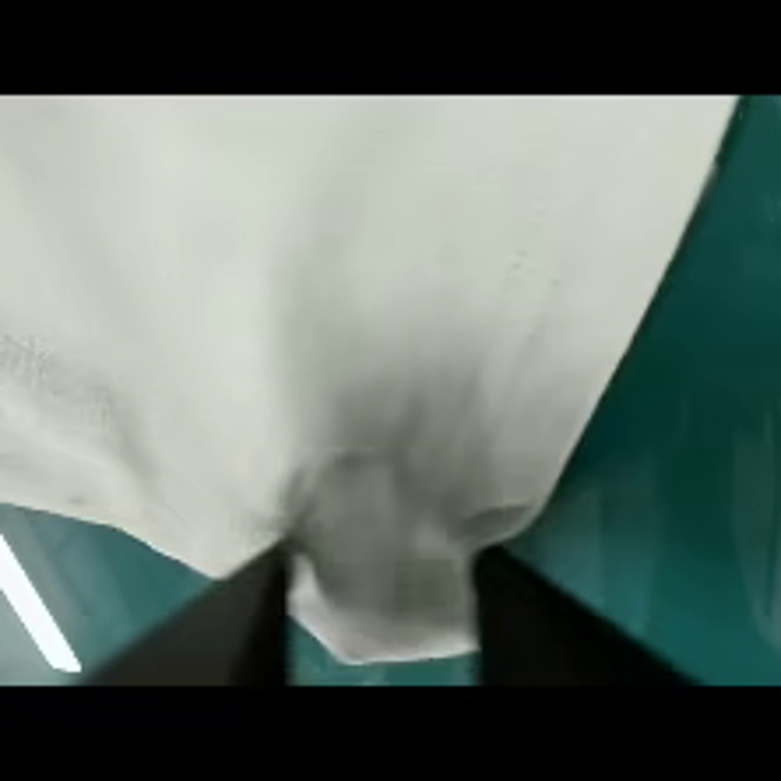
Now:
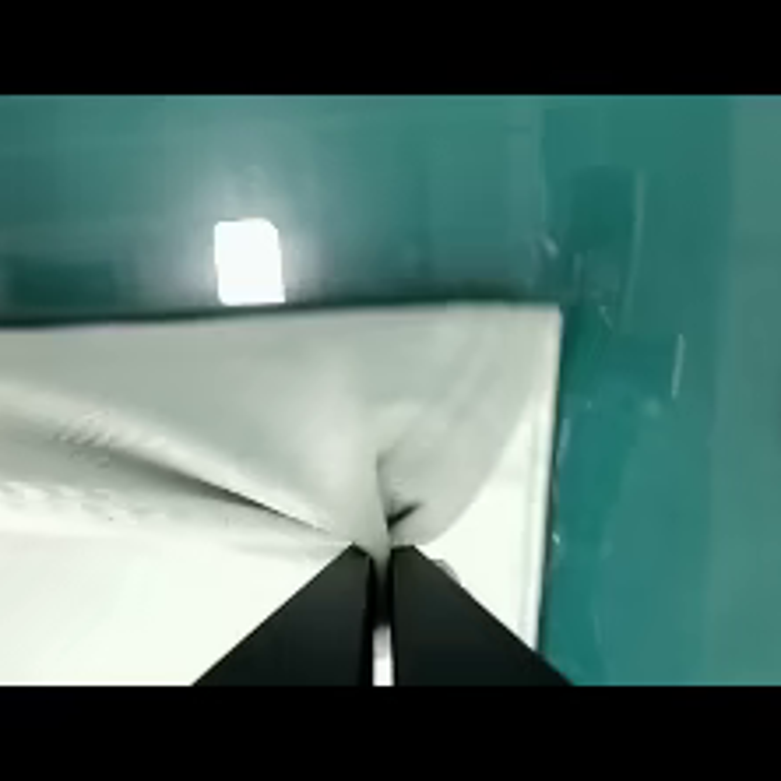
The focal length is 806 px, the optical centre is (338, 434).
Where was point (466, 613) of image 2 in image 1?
on the gripper
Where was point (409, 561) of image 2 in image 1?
on the gripper
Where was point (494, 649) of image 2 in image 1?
on the gripper
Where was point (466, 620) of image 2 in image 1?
on the gripper
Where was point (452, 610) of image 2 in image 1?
on the gripper
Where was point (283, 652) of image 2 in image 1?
on the gripper
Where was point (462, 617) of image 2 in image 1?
on the gripper
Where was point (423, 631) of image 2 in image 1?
on the gripper
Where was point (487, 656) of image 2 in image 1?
on the gripper
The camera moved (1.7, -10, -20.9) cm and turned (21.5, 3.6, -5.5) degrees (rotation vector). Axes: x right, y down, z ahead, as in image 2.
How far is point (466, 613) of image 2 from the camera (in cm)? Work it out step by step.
Match in image 1: it moves with the camera, so can't triangulate
Depth ≈ 12.7 cm
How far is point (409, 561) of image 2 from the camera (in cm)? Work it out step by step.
Match in image 1: it moves with the camera, so can't triangulate
Depth ≈ 15.1 cm
